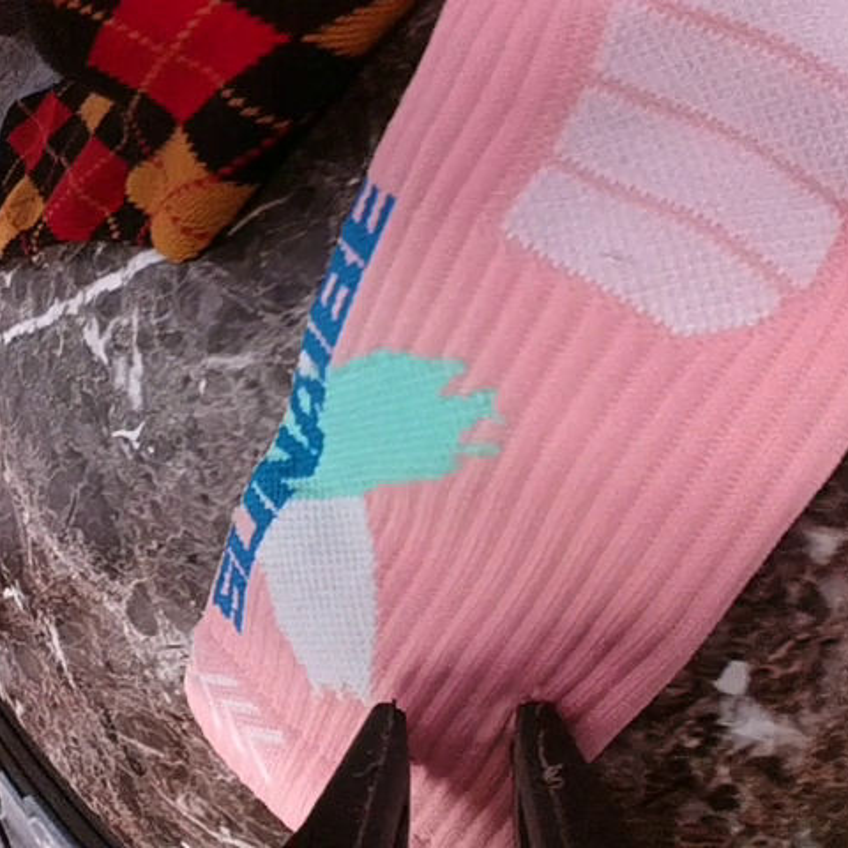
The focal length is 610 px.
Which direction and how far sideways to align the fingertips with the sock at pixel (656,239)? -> Around 2.6 cm right.
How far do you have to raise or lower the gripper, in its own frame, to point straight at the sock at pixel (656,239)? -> Shift 7.7 cm up.
